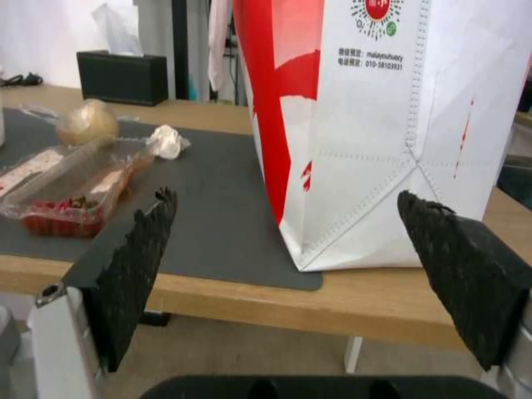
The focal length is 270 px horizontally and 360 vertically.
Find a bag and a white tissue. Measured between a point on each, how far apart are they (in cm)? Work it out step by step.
Bag: at (379, 98), depth ≈ 23.2 cm
White tissue: at (167, 143), depth ≈ 47.4 cm
Offset across the image ≈ 27.3 cm
Depth offset = 47.4 − 23.2 = 24.2 cm
Distance = √(offset across the image² + depth offset²) = √(27.3² + 24.2²) = 36.5 cm
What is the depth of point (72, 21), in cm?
82.6
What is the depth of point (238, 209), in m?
0.371
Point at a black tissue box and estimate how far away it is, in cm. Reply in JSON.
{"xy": [111, 78], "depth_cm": 74.0}
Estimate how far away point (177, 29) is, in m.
0.918
